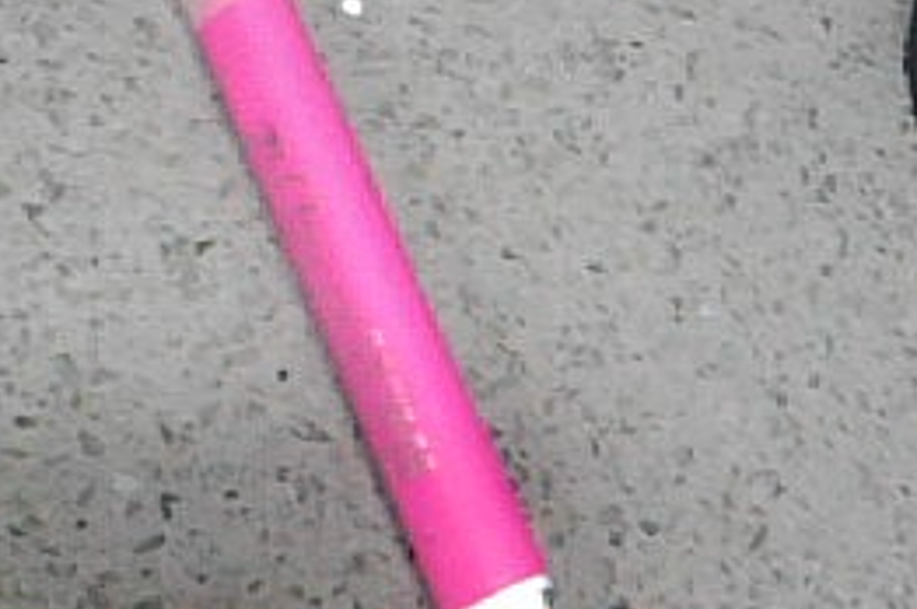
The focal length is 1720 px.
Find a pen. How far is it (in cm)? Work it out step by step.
Location: (477, 554)
Edges: (280, 239), (379, 196)
Apparent span = sqrt((379 - 280)**2 + (239 - 196)**2) = 108 px
Real span ~ 1.5 cm
Distance = focal length * real span / apparent span = 1720 * 1.5 / 108 = 23.9 cm
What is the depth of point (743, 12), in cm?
29.0
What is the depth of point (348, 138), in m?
0.24
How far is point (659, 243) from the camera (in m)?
0.27
